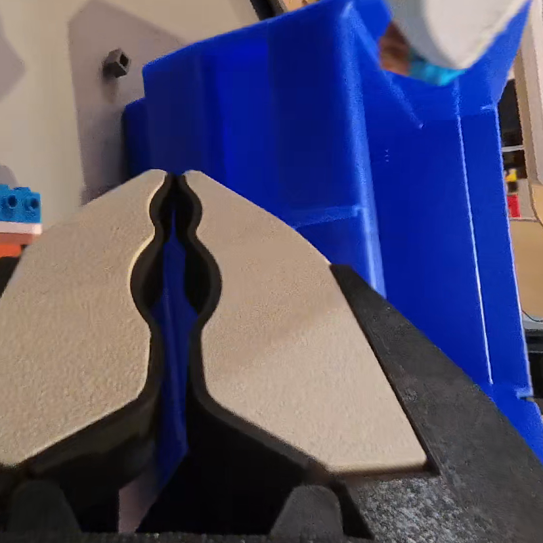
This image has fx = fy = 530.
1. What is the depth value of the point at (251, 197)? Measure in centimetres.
18
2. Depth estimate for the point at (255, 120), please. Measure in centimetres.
18
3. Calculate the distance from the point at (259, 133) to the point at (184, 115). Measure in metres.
0.03
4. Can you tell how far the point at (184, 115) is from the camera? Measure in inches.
7
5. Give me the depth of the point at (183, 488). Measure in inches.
7
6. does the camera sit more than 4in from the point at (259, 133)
Yes.
